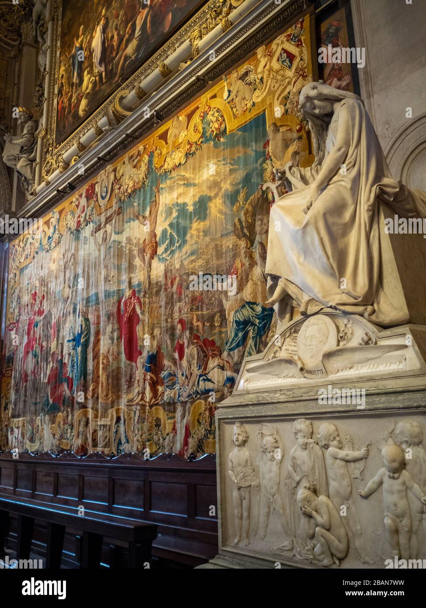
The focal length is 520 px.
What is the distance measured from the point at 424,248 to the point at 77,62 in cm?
999

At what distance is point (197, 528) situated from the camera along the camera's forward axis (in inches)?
233

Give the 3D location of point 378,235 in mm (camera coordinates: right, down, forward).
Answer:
(1158, -481, 3637)

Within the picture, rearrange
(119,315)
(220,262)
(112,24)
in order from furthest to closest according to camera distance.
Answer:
(112,24) → (119,315) → (220,262)

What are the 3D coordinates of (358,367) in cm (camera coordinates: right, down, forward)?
(93, 41, 332)

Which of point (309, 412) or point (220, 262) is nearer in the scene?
point (309, 412)

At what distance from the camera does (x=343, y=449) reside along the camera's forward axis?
125 inches

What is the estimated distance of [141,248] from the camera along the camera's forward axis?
7.96 m

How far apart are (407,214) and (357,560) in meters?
2.35

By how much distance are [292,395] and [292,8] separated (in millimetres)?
4930

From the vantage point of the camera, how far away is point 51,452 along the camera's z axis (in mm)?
9297

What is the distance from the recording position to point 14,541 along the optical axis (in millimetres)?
8914

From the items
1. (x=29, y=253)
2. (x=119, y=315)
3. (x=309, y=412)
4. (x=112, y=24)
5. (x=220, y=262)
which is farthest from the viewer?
(x=29, y=253)

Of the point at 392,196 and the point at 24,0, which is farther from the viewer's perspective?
the point at 24,0

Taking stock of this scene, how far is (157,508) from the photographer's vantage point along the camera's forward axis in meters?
6.59

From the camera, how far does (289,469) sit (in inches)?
136

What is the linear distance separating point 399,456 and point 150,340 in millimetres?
4943

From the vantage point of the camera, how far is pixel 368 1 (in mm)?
5465

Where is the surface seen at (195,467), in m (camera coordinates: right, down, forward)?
(-0.20, 1.92, 6.09)

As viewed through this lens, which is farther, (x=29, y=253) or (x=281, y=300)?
(x=29, y=253)

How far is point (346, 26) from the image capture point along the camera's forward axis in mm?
5762

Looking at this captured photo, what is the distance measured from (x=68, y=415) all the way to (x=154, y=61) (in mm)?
6145

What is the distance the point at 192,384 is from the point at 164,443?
0.89 metres
